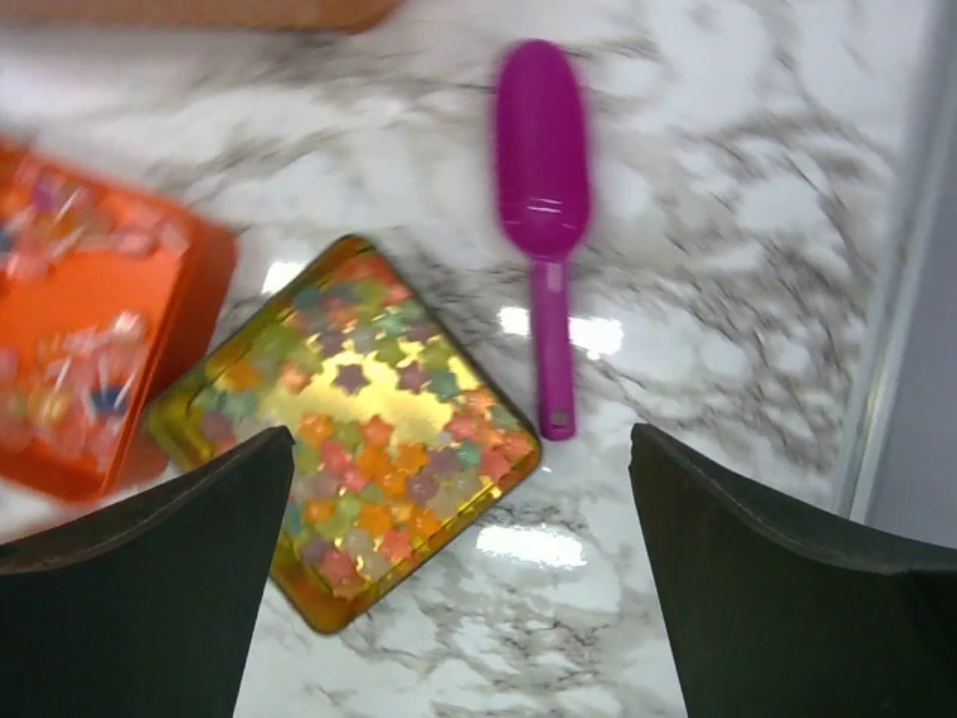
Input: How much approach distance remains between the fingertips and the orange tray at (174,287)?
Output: 16.2 cm
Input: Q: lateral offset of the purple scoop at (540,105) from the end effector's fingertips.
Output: right 4.0 cm
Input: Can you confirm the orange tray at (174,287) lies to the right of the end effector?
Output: no
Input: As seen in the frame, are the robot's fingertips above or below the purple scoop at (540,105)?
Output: below
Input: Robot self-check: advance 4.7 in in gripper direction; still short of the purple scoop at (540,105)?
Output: yes
